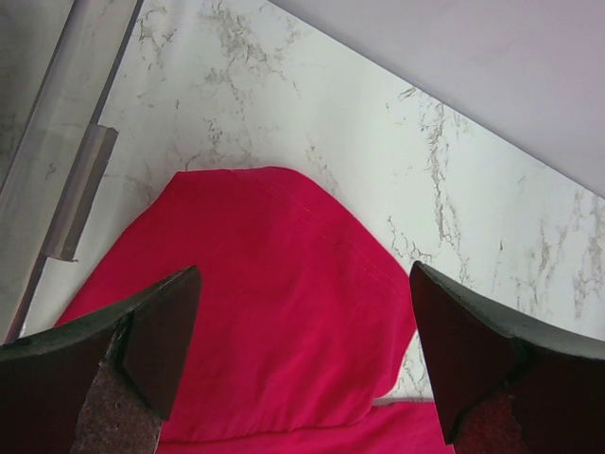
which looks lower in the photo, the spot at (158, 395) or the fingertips the spot at (158, 395)
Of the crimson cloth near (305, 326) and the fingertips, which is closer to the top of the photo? the fingertips
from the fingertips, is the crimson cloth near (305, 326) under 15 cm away yes
